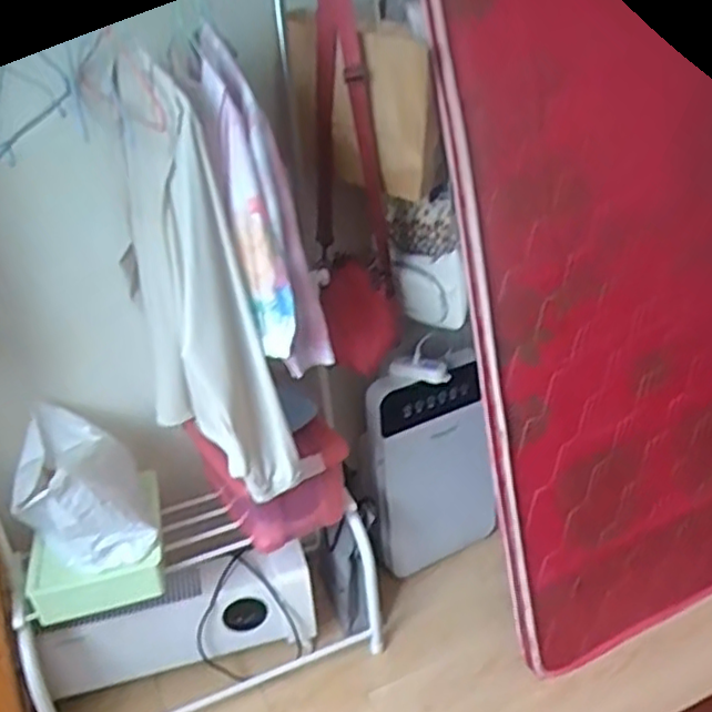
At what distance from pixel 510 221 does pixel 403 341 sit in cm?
38.5

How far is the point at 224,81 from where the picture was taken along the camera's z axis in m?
1.088

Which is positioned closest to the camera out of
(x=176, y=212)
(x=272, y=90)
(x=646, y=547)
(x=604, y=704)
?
(x=176, y=212)

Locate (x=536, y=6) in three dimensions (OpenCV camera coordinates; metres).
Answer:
(0.306, -0.594, 1.239)

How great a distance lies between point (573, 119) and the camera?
52.66 inches

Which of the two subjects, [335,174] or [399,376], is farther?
[399,376]

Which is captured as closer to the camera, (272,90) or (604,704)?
(272,90)

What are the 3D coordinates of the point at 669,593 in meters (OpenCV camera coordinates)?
(0.718, 0.545, 1.672)

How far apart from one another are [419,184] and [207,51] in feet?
1.467

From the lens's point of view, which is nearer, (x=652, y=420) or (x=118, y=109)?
(x=118, y=109)

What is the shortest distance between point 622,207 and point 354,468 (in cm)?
83.5

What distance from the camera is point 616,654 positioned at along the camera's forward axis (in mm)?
1578

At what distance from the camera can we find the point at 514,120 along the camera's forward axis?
1.298 metres

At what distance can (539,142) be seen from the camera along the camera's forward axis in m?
1.322

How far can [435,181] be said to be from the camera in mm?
1372

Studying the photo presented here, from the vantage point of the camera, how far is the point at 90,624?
4.780ft

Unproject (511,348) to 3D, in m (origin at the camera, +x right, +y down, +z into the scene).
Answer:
(0.298, -0.014, 1.394)

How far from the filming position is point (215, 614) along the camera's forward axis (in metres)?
1.552

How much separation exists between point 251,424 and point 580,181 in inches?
30.21

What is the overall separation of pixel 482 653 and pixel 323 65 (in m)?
1.259

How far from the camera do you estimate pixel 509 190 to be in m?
1.329

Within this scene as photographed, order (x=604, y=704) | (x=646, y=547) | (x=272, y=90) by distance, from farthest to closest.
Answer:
(x=646, y=547) > (x=604, y=704) > (x=272, y=90)

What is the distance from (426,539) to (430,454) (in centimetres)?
24.8
